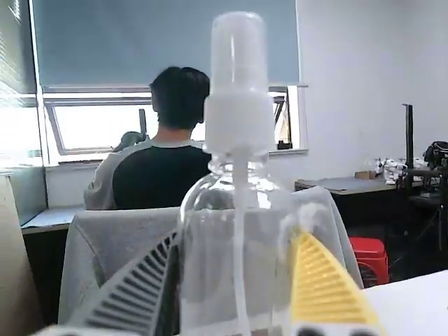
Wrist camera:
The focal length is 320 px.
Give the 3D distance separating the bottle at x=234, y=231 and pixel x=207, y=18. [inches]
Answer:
86.2
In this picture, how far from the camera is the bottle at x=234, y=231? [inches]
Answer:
4.0
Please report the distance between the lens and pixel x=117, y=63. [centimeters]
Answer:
192.1
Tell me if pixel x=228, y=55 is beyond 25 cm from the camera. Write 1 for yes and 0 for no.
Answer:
0
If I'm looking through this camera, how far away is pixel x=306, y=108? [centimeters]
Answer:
233.8
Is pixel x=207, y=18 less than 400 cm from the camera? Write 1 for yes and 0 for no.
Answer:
1
